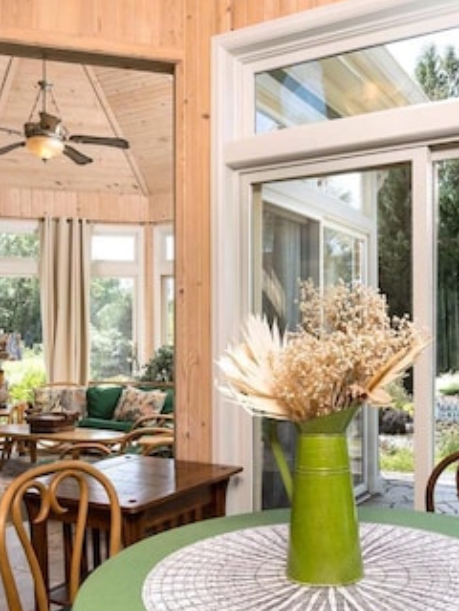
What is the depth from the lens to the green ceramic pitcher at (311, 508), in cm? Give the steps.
Edge pixels: (314, 418), (322, 585)
Real size parallel to the image plane ≈ 34.6 cm
Size in the image = √((322 - 314)² + (585 - 418)²) = 167 px
Focal length ≈ 630 px
Depth = focal length · real size / size in the image = 630 · 34.6 / 167 = 130.5 cm
